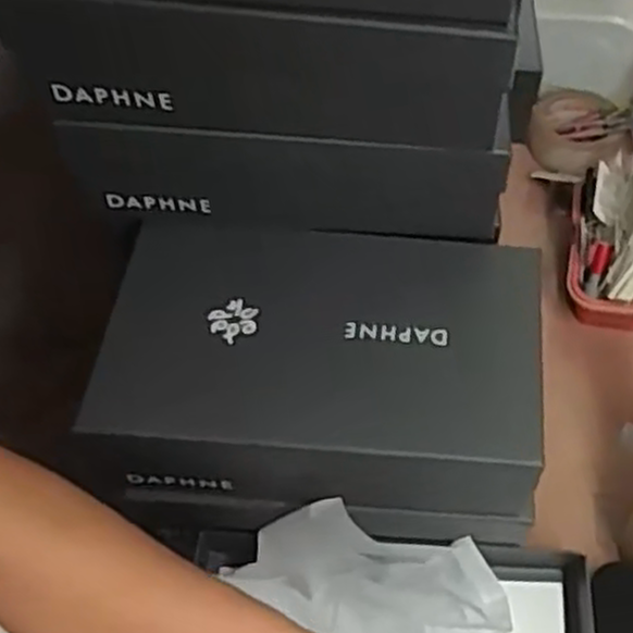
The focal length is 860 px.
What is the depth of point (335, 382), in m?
0.569
